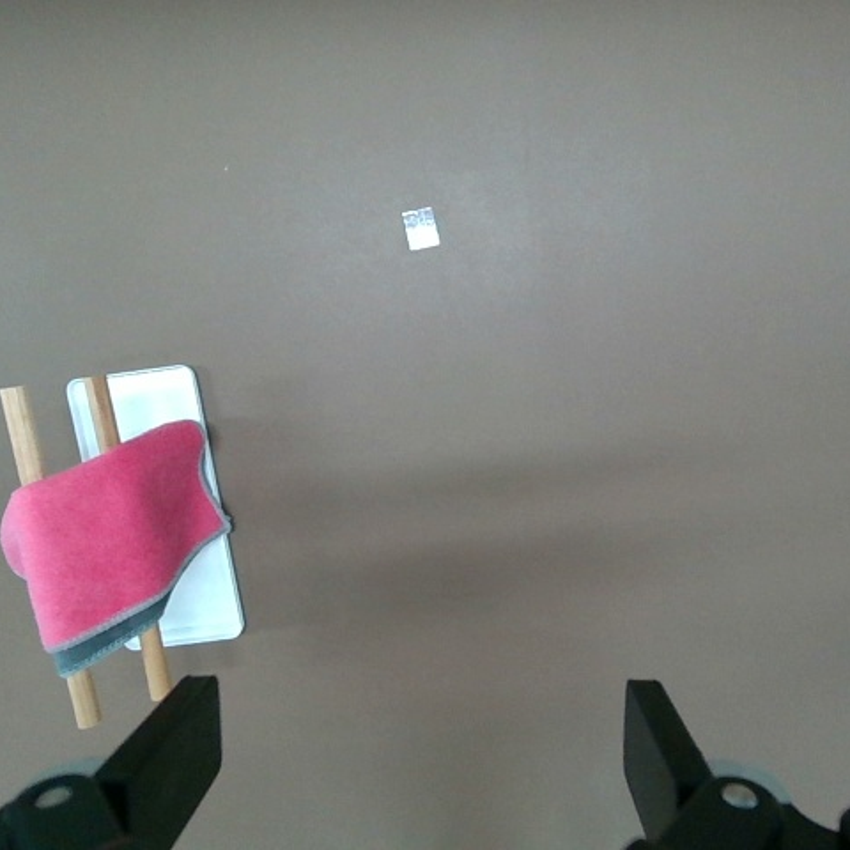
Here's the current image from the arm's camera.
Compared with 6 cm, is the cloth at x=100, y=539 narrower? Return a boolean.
False
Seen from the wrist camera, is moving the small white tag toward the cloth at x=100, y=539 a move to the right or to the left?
left
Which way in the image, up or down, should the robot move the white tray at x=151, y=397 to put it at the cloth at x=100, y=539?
down
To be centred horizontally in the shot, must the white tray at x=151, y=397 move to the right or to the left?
right
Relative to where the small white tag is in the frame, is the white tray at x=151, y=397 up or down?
down
